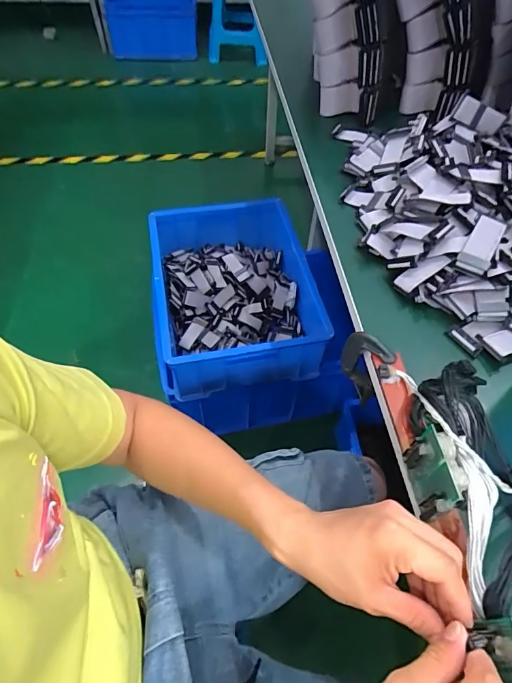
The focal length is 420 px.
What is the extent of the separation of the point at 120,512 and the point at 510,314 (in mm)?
522

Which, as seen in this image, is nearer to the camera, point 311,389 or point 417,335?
point 417,335

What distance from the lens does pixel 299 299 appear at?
1087 millimetres

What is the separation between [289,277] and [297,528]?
2.723 feet

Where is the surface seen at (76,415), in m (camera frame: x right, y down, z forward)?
(-0.157, 0.065, 0.367)

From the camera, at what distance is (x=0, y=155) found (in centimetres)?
221.0

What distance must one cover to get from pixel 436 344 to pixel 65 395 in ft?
1.37

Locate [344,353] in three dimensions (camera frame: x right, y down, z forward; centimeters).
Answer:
(11.0, 1.5, 52.3)

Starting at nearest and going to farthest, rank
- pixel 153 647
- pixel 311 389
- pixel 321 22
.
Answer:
pixel 153 647, pixel 321 22, pixel 311 389

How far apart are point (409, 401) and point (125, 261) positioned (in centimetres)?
175.6

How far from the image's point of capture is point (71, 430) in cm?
36.0

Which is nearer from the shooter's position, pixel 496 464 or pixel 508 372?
pixel 496 464

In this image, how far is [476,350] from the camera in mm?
493

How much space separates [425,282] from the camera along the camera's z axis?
0.53m

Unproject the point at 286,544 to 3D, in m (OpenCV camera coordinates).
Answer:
(0.024, 0.162, 0.336)

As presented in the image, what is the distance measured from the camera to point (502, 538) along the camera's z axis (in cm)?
38.8

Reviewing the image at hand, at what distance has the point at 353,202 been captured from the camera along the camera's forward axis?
0.67 meters

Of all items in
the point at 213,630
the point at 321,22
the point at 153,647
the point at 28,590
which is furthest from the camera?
the point at 321,22

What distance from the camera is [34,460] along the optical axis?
0.30 metres

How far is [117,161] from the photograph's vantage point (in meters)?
2.27

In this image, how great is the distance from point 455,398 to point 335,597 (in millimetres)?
225

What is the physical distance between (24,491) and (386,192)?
0.60m

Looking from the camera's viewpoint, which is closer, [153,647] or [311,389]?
[153,647]
